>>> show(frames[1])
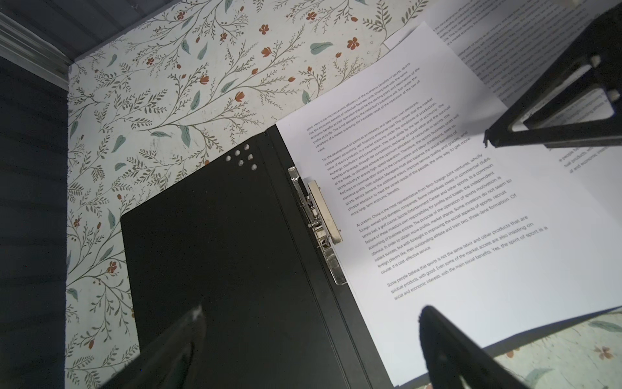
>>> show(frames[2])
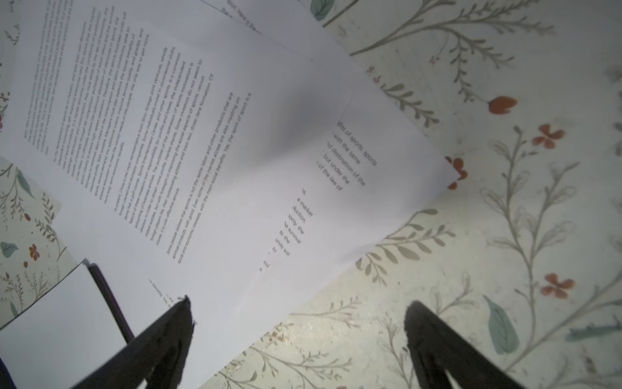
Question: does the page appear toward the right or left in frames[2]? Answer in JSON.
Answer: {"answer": "left"}

